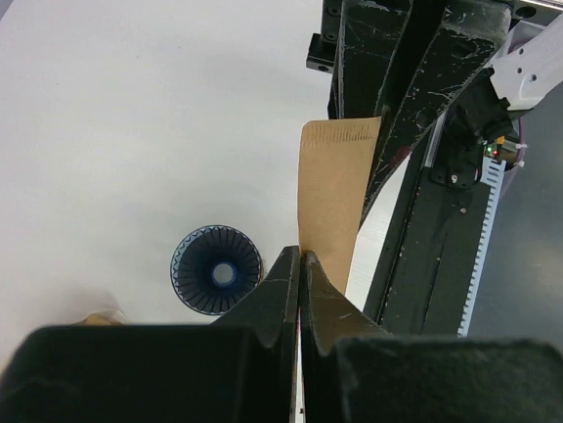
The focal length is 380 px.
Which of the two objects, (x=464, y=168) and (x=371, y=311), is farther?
(x=464, y=168)

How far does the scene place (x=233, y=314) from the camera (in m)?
0.086

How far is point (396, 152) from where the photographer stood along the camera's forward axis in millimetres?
164

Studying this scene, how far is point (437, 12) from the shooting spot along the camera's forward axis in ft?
0.402

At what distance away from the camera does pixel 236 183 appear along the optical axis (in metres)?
0.591

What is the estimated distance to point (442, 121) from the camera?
2.037 feet

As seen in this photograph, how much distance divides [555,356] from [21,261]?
657 millimetres

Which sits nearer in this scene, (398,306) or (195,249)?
(195,249)

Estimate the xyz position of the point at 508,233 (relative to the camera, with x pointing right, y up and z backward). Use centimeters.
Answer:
(36.0, -3.5, -58.7)

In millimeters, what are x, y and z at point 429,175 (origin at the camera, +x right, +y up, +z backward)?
(237, 57, -602)

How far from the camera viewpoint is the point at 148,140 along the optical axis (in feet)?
1.972

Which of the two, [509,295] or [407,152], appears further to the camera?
[509,295]

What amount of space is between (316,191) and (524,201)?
23.25 inches

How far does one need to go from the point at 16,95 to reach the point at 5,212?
0.188m

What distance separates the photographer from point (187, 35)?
64.4 cm

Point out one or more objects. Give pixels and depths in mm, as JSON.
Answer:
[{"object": "dripper", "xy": [217, 270], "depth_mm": 481}]

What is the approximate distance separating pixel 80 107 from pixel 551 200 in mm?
772

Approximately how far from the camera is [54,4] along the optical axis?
0.646 m
